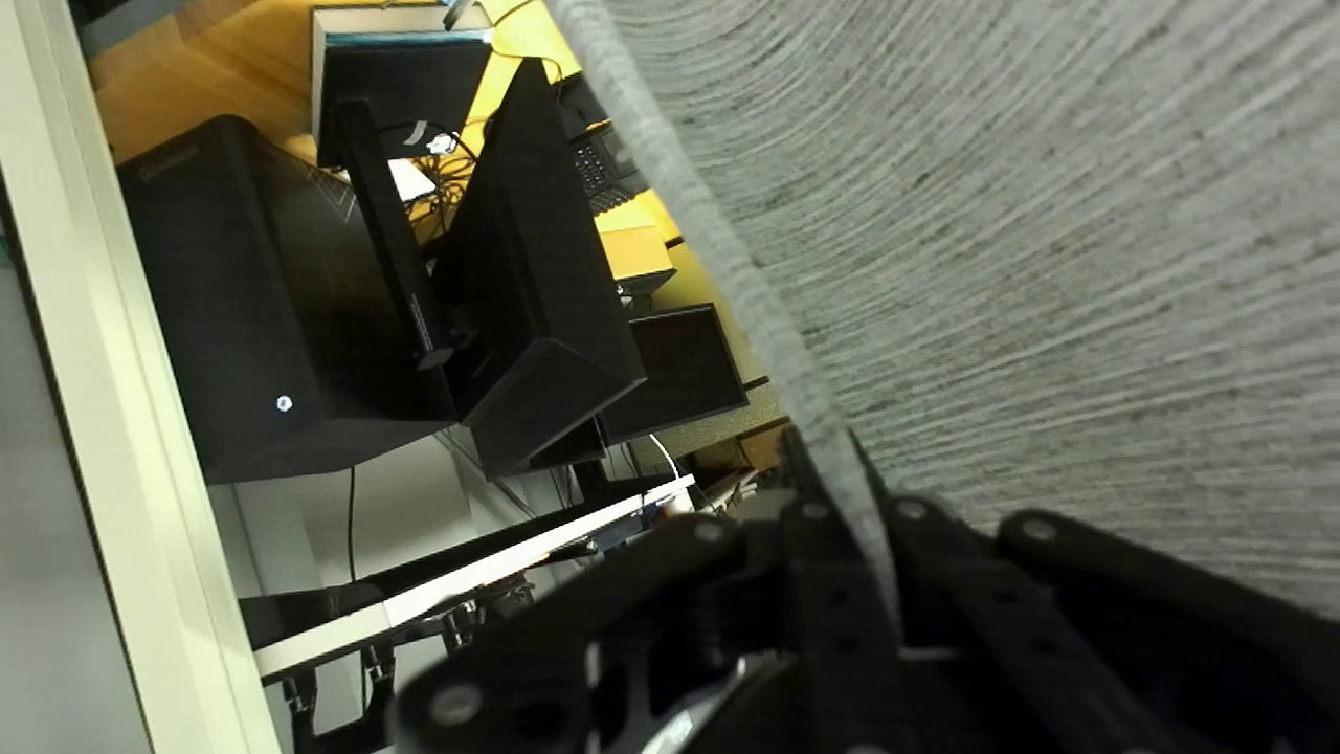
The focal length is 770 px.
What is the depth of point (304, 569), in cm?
150.3
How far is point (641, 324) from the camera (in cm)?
215.1
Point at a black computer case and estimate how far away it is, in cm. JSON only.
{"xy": [309, 396], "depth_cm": 100.8}
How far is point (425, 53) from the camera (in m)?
0.994
